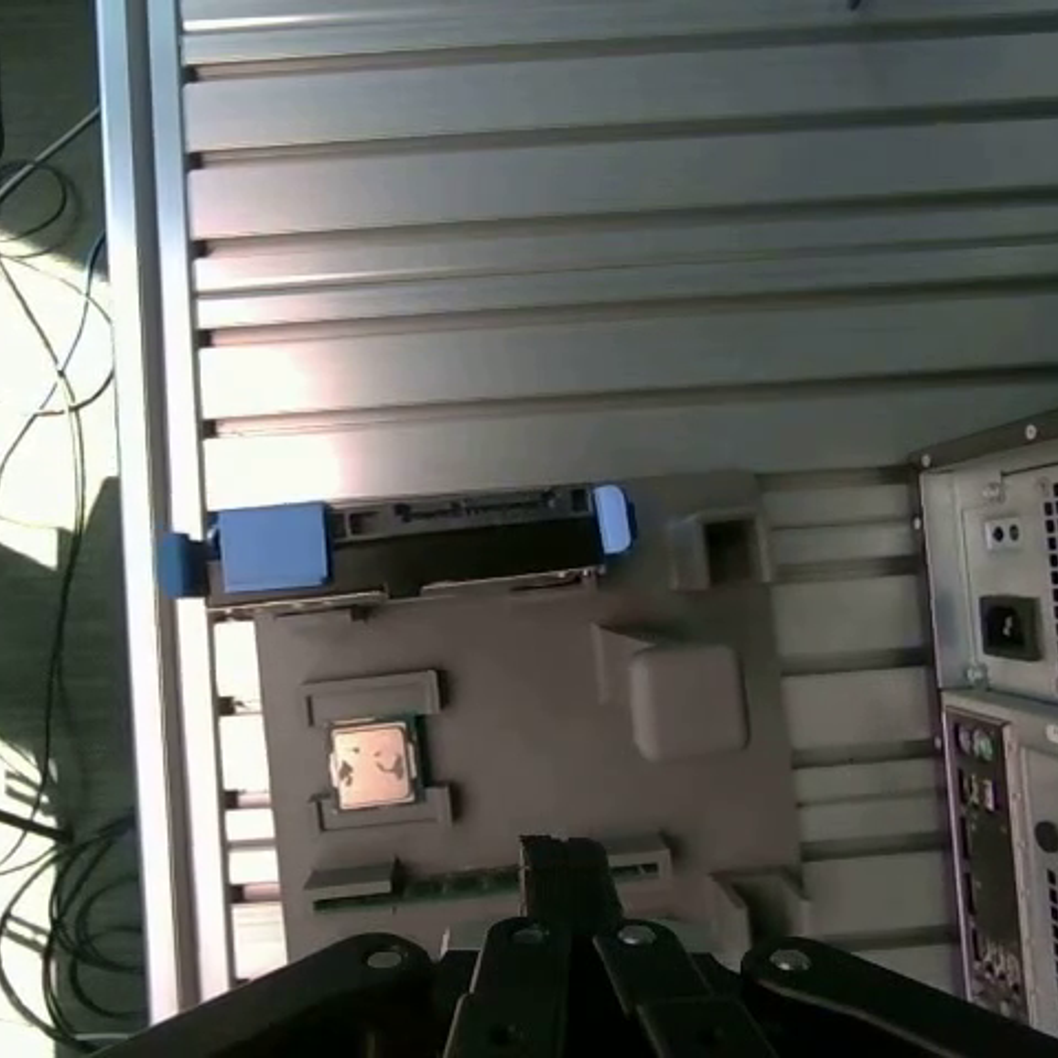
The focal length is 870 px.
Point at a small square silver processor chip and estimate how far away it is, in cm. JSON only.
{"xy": [373, 754], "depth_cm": 35.2}
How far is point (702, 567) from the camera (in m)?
0.331
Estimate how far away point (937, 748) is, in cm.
37.3
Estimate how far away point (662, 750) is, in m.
0.229
